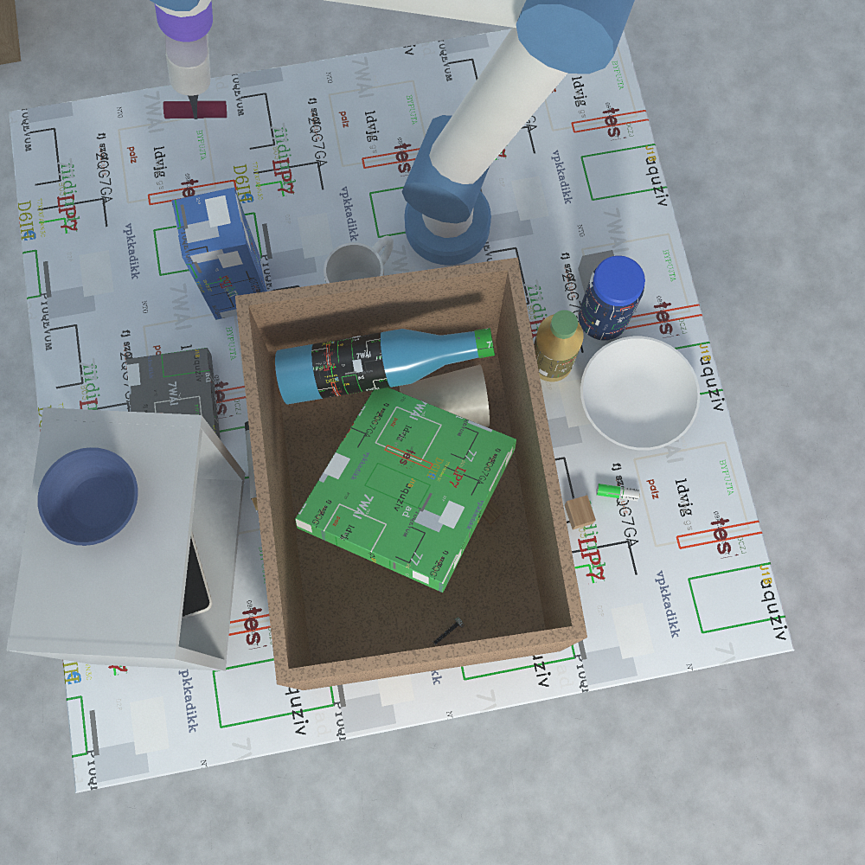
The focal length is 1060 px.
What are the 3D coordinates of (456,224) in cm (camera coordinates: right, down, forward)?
(2.9, -25.4, 129.3)

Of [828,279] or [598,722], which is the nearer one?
[598,722]

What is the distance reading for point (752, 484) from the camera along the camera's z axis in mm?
1993

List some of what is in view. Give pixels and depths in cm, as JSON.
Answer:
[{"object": "bolt", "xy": [452, 627], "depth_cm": 122.3}, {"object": "box", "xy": [407, 486], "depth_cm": 109.6}]

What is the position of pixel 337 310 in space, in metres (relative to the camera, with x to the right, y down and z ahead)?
(-0.103, -0.133, 1.154)

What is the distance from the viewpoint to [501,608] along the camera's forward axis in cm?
123.8

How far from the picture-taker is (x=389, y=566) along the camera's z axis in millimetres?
1064

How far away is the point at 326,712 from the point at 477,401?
0.396 meters

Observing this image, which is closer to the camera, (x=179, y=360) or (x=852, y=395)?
(x=179, y=360)

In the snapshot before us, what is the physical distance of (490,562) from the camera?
1.252 meters

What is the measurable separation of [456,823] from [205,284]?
3.572ft

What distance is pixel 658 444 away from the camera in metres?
1.265

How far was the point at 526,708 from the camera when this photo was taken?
1886 millimetres

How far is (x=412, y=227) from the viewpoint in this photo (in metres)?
1.329

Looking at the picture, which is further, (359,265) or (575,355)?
(359,265)

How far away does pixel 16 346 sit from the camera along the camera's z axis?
2061mm

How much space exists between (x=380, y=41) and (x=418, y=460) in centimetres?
142.2

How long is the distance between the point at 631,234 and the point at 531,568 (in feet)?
1.491
